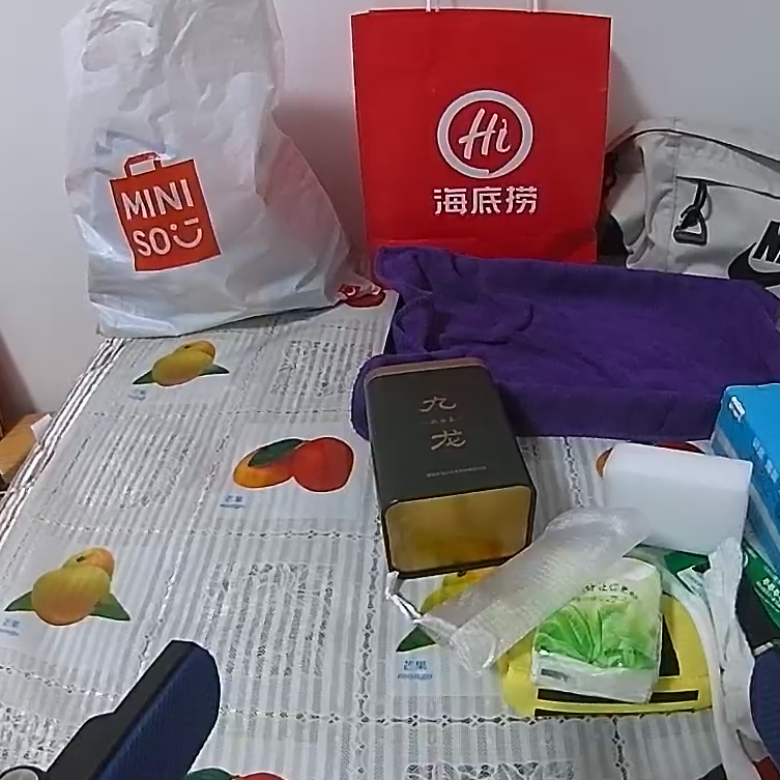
Input: If someone assumed the Miniso bag at (206,221) was exactly as large as the green tissue pack, would they underestimate or overestimate the size of the Miniso bag at (206,221)?
A. underestimate B. overestimate
Output: A
Input: If you could just squeeze the Miniso bag at (206,221) through an opening, would the green tissue pack make it through that same opening?
A. no B. yes
Output: B
